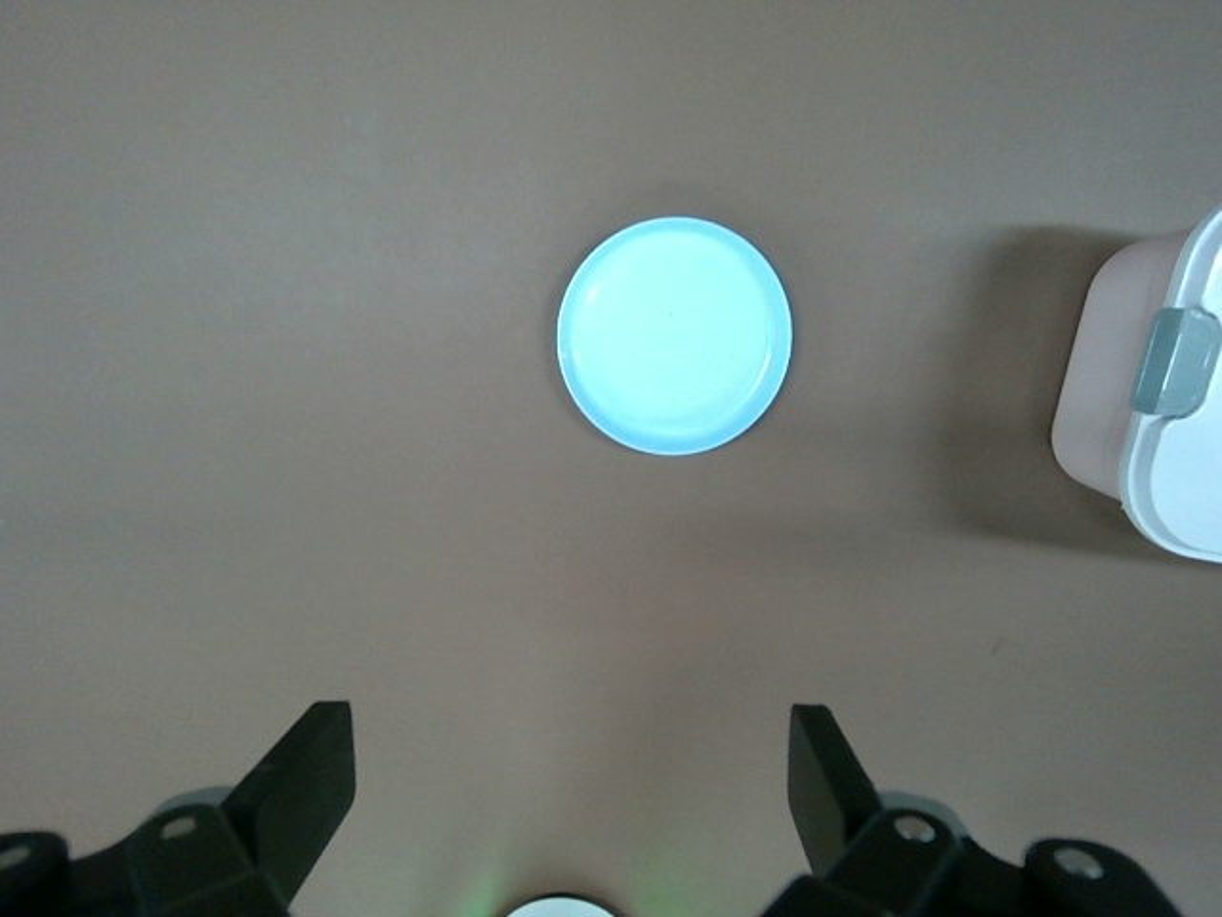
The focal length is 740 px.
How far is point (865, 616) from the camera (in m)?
0.647
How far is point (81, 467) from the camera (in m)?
0.634
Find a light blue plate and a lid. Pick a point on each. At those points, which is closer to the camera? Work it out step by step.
Light blue plate: at (676, 329), depth ≈ 59.9 cm
Lid: at (1173, 457), depth ≈ 46.1 cm
Comparison: 46.1 < 59.9
Closer: lid
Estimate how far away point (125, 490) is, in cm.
63.7
